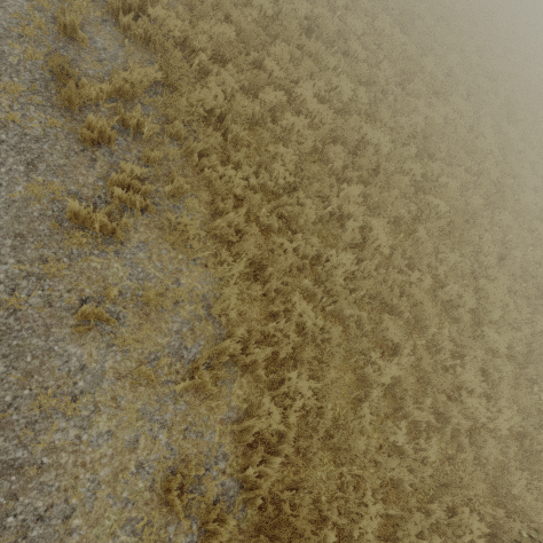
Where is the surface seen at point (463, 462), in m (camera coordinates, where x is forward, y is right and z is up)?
(5.88, 3.09, -3.02)

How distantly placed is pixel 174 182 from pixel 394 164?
17.2 ft

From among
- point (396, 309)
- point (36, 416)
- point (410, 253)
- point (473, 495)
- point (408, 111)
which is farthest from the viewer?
point (408, 111)

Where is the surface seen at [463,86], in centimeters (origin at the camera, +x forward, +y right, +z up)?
(1199, 690, 665)

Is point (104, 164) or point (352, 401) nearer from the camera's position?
point (104, 164)

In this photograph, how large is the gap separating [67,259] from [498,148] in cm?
1296

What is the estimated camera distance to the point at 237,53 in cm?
715

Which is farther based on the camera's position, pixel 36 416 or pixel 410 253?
pixel 410 253

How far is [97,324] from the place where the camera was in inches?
171

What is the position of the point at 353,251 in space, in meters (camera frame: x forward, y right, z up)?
(6.46, 1.49, 0.38)

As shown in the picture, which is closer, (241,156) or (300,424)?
(300,424)

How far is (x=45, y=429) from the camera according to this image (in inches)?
150

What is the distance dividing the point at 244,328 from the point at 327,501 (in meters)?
2.38

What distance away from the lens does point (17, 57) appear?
516 centimetres

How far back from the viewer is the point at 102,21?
6.16 meters

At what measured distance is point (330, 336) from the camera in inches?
218

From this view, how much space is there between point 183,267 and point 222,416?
192 centimetres

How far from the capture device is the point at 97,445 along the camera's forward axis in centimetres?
393

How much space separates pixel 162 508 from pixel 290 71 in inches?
300

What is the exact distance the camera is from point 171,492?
385cm

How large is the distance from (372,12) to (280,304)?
1188 cm

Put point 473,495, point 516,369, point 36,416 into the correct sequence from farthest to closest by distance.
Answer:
point 516,369 → point 473,495 → point 36,416

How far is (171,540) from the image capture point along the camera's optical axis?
12.8 ft
